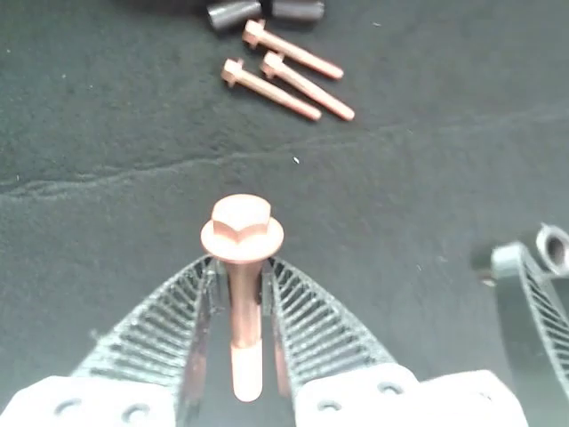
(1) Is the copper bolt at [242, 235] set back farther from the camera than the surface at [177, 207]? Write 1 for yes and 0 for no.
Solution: 0
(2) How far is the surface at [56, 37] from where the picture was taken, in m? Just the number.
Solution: 0.281
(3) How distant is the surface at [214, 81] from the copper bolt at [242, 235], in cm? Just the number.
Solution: 21.1
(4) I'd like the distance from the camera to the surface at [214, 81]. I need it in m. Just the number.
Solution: 0.297
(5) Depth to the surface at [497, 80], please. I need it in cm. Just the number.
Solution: 32.9
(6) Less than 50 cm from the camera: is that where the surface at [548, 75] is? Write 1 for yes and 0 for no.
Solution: 1
